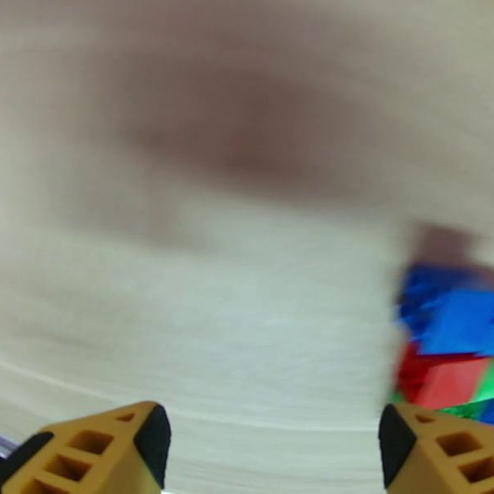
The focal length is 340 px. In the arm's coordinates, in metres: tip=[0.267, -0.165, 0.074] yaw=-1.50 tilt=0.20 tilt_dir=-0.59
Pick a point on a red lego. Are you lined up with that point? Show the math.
Red lego: pixel (432, 381)
Going straight down, the gripper lands at: (257, 313)
Error right in the image ≈ 0.080 m
Error up in the image ≈ -0.029 m
Image right, in the arm's axes = (cos(yaw), sin(yaw)) = (cos(-1.50), sin(-1.50)) = (0.071, -0.997)
Image up, in the arm's axes = (-sin(yaw), cos(yaw)) = (0.997, 0.071)
Move = error right * image right + error up * image up = 0.080 * (0.071, -0.997) + (-0.029) * (0.997, 0.071) = (-0.023, -0.082) m
Target = tip + move = (0.267, -0.165) + (-0.023, -0.082) = (0.244, -0.247) m
Distance to move = sqrt((-0.023)^2 + (-0.082)^2) = 0.085 m
Lined up (within 0.02 m)? 0.085 >= 0.02, so no
